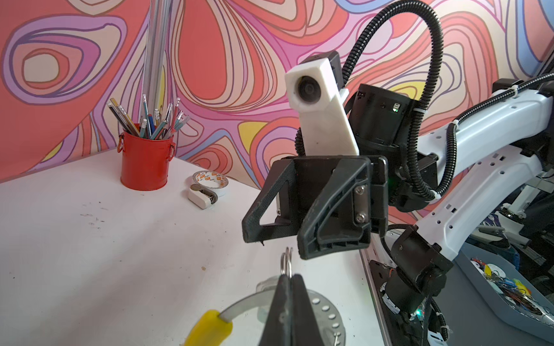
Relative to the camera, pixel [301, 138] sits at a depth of 21 centimetres.
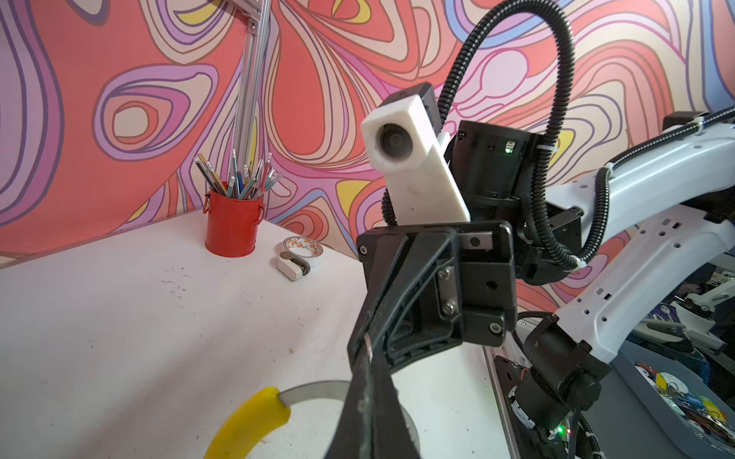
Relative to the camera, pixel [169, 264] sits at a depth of 44 centimetres.
